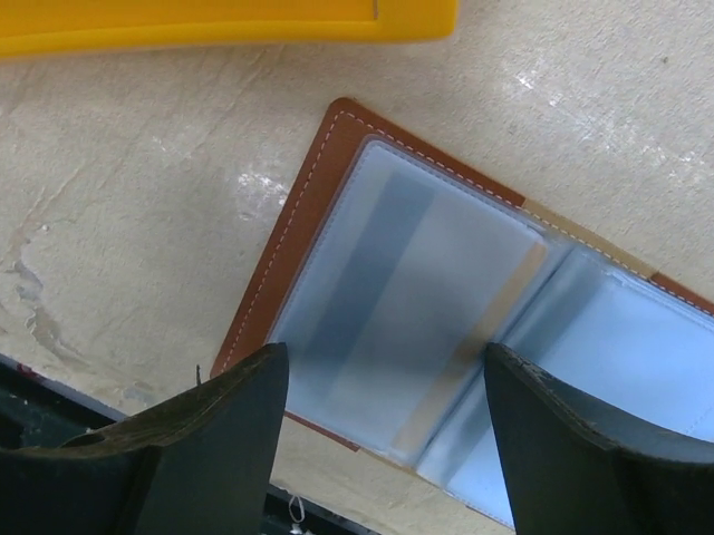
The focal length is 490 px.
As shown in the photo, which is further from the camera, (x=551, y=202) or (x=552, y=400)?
(x=551, y=202)

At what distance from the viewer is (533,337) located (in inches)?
5.63

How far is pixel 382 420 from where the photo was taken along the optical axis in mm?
165

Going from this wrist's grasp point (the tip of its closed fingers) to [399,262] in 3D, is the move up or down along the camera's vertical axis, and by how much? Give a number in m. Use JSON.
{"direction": "up", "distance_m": 0.030}

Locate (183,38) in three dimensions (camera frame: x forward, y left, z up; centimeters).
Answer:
(10.0, 3.5, 4.6)

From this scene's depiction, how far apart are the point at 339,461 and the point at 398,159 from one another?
112 millimetres

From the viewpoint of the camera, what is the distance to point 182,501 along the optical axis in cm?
7.5

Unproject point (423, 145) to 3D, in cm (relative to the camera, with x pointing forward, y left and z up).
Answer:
(13.1, -1.8, 3.3)

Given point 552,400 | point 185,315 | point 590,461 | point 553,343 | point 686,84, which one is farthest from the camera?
point 185,315

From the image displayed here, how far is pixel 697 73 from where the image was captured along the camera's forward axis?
0.114m

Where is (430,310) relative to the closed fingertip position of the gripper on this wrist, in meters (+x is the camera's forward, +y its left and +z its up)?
(-0.002, -0.013, 0.015)

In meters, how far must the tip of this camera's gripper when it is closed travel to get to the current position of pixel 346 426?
0.036

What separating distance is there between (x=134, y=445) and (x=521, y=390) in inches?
3.11

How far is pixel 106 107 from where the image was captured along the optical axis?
143 mm

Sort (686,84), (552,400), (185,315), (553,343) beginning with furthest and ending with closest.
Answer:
(185,315) > (553,343) > (686,84) > (552,400)

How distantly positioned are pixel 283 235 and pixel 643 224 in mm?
103

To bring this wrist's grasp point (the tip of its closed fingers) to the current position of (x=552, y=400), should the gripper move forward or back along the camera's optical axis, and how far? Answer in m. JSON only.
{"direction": "back", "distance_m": 0.055}

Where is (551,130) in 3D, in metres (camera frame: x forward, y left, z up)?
(0.125, -0.052, 0.036)

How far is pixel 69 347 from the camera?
0.178 meters

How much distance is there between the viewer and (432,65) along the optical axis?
124mm

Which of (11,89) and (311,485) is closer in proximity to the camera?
(11,89)

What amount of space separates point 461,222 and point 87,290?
125 millimetres

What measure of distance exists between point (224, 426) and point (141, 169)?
0.090 meters

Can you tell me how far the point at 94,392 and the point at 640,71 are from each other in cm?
20.4

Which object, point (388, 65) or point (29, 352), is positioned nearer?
point (388, 65)

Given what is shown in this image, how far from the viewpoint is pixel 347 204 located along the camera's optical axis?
0.140 meters

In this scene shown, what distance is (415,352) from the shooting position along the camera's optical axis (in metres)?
0.152
